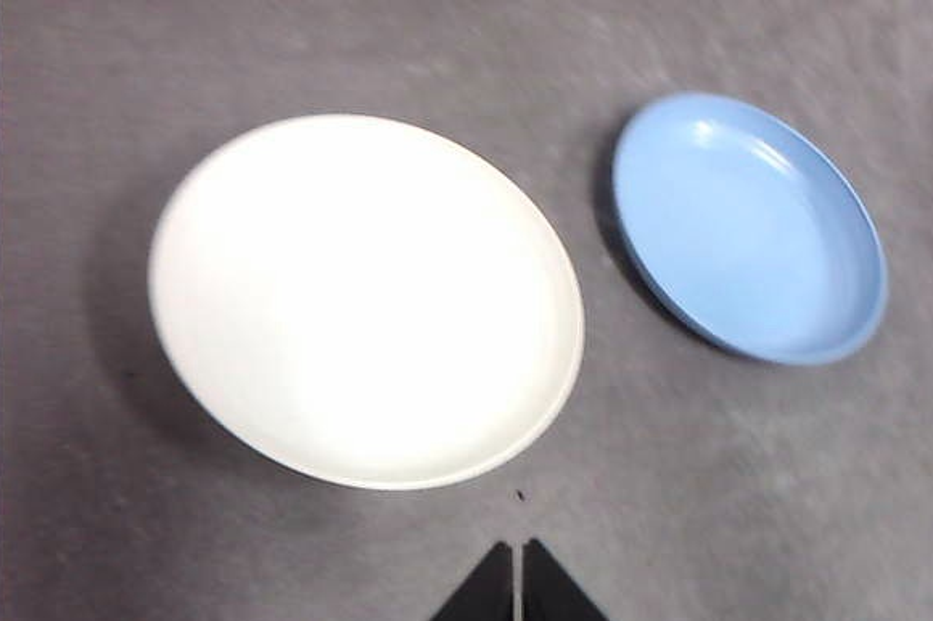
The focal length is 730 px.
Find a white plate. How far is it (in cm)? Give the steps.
Position in the image: (364, 300)
Opposite edges: (167, 203), (565, 402)
Span in pixels = √((565 − 167)² + (402 − 203)²) = 445 px
Real span ≈ 20.2 cm
Distance = focal length × real span / span in pixels = 730 × 20.2 / 445 = 33.1 cm
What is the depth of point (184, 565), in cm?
29.3
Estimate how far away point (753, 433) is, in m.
0.43
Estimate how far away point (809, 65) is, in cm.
60.8
